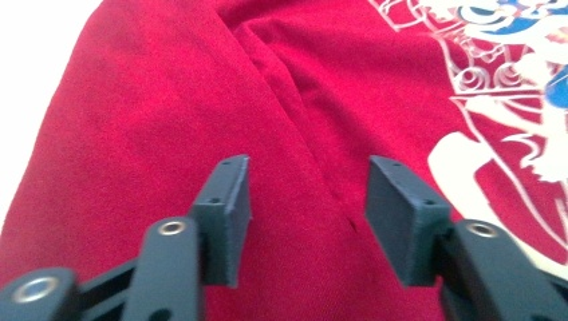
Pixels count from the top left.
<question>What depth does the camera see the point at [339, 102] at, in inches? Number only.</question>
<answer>5.7</answer>
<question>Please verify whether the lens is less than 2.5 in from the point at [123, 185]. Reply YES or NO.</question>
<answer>NO</answer>
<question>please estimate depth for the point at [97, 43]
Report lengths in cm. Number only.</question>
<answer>15.6</answer>
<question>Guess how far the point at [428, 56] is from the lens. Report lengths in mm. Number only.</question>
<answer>160</answer>
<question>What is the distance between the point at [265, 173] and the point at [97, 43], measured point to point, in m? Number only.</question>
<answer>0.123</answer>
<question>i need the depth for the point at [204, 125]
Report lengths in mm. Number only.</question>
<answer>127</answer>
